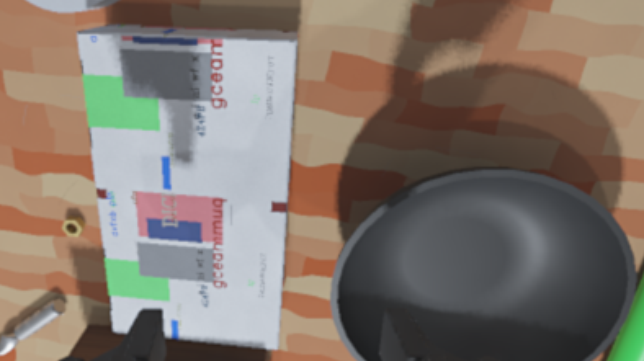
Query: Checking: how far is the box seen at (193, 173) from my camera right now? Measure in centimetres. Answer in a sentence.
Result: The box seen at (193, 173) lies at roughly 17.7 centimetres from the camera.
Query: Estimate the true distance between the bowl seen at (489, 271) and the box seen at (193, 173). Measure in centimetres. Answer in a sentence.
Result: Measured in 3D, the distance from the bowl seen at (489, 271) to the box seen at (193, 173) is 15.1 centimetres.
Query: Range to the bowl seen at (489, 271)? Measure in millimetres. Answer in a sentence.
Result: The camera is separated from the bowl seen at (489, 271) by 233 millimetres.
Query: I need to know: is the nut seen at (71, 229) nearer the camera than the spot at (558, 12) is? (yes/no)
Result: no
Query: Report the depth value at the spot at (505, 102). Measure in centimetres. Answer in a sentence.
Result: The distance between the lens and the spot at (505, 102) is 20.2 centimetres.
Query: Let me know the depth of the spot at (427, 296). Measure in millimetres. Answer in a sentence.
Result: The camera is separated from the spot at (427, 296) by 239 millimetres.
